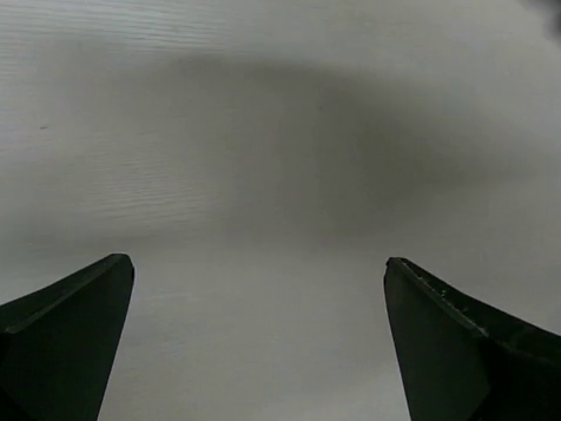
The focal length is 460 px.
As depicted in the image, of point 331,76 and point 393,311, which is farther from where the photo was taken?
point 331,76

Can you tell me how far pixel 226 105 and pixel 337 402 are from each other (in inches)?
10.74

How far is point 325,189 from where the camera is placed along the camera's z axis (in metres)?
0.393

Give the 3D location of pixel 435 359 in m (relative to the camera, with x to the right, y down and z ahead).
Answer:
(0.034, 0.033, 0.103)

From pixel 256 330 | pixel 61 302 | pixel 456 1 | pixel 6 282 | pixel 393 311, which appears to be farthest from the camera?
pixel 456 1

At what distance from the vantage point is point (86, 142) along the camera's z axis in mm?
306

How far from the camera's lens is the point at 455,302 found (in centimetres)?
10.1

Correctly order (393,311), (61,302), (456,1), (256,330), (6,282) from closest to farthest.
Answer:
(61,302) → (393,311) → (6,282) → (256,330) → (456,1)

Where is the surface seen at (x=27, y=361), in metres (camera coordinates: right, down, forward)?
(-0.049, 0.029, 0.088)

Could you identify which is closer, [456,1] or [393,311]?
[393,311]

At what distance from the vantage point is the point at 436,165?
0.447 metres

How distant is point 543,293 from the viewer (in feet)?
1.741

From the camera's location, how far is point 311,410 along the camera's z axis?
1.306 ft

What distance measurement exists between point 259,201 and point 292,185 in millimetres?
32

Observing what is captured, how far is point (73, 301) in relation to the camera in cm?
10.7

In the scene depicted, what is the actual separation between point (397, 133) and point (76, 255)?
289 mm

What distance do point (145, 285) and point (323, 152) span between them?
0.585 ft

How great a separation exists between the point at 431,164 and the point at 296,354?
218 mm

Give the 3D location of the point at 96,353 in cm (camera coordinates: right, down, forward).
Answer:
(-4.9, 3.8, 12.1)

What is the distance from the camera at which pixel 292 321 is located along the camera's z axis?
38.5 cm

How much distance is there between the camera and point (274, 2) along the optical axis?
0.363m

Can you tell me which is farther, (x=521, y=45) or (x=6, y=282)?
(x=521, y=45)

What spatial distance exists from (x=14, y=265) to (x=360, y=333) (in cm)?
28.2
